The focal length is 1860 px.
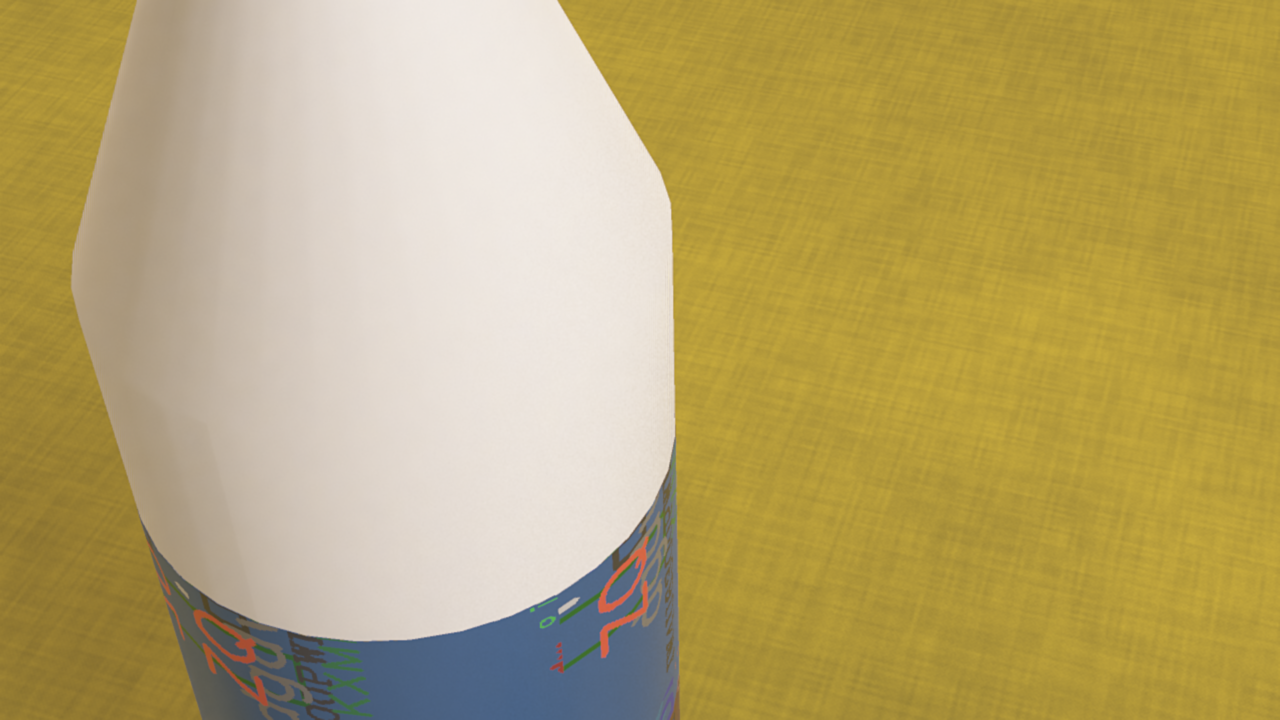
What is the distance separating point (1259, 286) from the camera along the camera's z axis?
505 mm

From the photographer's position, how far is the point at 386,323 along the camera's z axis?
20.6 centimetres

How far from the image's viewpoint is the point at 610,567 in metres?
0.25

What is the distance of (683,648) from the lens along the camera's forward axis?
0.42 m

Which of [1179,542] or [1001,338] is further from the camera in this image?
[1001,338]

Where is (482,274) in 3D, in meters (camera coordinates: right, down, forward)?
(-0.018, -0.010, 0.208)

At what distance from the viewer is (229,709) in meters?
0.26

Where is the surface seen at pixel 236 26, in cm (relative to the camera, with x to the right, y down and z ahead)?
(-4.2, -3.5, 19.5)

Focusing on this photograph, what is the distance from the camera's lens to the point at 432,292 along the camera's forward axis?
0.675 feet

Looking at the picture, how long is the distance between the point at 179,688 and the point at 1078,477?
0.717 ft

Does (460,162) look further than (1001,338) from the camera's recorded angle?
No

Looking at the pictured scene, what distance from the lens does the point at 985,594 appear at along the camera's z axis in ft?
1.41

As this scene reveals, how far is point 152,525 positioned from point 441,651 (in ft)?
0.14

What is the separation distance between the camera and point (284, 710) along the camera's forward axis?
25.0 cm

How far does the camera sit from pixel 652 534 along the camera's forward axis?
254 millimetres

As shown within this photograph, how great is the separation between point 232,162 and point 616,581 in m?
0.08

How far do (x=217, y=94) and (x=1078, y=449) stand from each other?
0.31 m

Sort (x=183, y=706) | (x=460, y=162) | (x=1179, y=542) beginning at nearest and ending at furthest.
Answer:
(x=460, y=162)
(x=183, y=706)
(x=1179, y=542)

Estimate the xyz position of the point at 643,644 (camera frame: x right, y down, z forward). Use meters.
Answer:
(0.001, 0.041, 0.266)

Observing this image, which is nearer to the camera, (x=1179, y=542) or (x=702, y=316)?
(x=1179, y=542)

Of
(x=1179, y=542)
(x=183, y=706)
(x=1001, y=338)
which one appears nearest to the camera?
(x=183, y=706)

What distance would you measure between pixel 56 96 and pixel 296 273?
41.4cm
